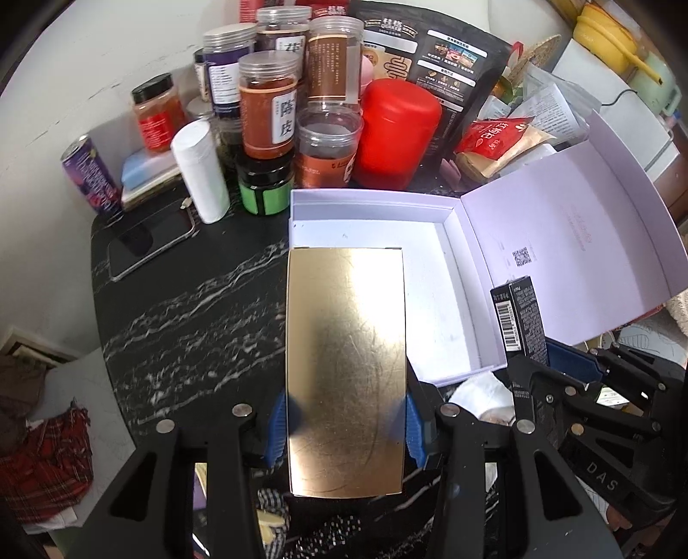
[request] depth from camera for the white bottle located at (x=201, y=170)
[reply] ~23.0 centimeters.
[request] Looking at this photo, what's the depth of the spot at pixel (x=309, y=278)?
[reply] ~9.5 centimeters.
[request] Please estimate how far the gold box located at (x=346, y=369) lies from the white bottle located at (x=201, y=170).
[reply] ~25.8 centimeters.
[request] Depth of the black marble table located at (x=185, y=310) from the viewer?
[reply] ~26.2 centimeters.
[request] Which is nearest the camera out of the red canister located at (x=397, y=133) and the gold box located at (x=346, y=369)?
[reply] The gold box.
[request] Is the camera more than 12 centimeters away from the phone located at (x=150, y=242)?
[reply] Yes.
